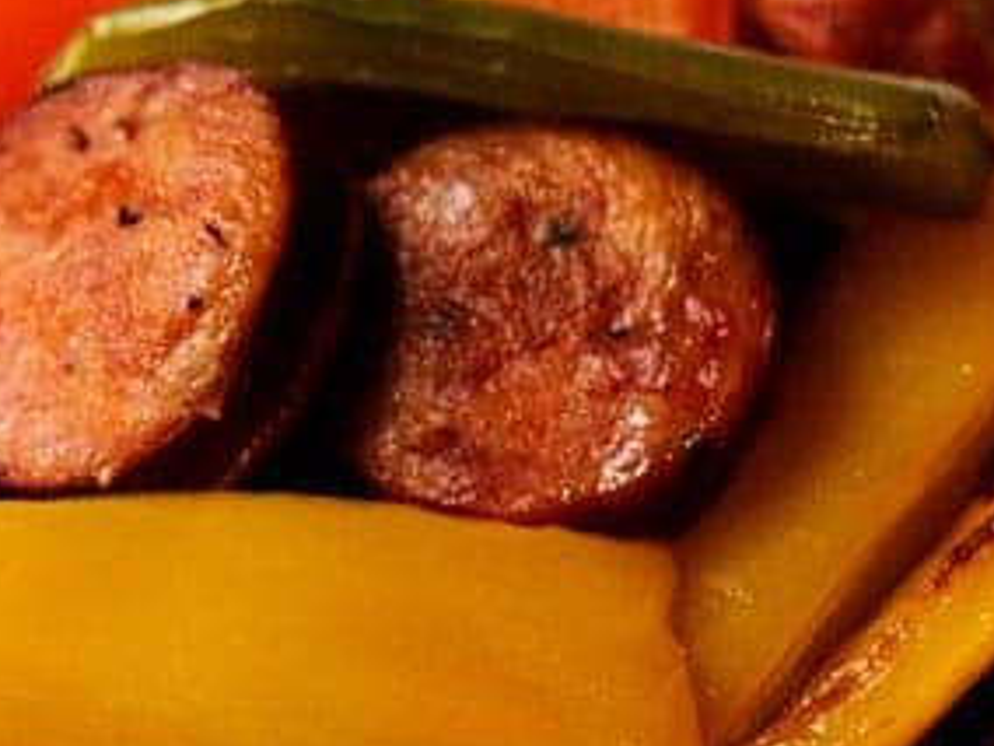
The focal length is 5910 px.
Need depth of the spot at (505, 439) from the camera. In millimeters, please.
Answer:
328 millimeters
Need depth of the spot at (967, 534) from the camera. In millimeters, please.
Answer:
331 millimeters
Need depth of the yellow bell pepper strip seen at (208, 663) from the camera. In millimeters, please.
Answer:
313 millimeters
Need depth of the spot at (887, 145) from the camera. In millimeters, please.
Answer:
335 millimeters
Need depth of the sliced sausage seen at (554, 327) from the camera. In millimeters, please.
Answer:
326 millimeters
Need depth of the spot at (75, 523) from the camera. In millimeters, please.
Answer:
320 millimeters
